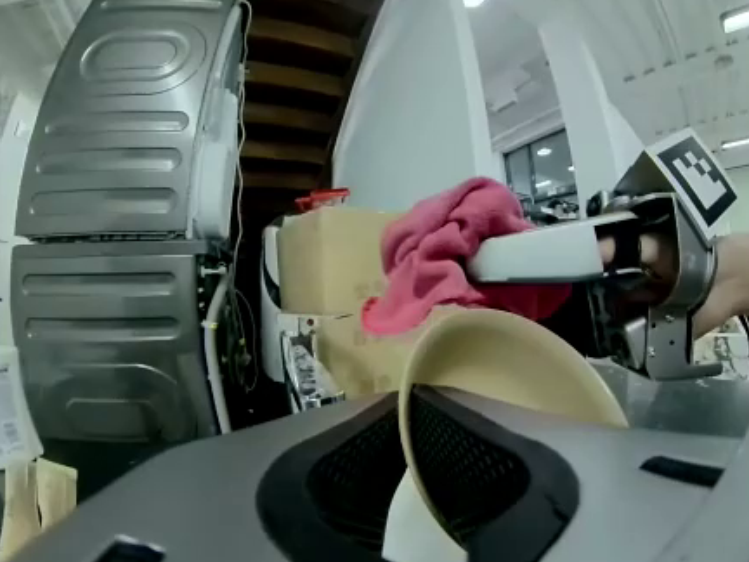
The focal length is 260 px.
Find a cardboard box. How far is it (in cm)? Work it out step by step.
Location: (330, 250)
Opposite edges: (334, 315), (340, 208)
Apparent span = sqrt((340 - 334)^2 + (315 - 208)^2) = 107 px
Actual span: about 16.4 cm
Distance from the camera = focal length * actual span / apparent span = 260 * 16.4 / 107 = 39.9 cm
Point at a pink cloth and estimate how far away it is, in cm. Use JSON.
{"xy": [430, 243], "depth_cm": 14.5}
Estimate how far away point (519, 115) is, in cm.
462.5
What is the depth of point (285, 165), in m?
1.88
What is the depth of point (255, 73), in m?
1.23
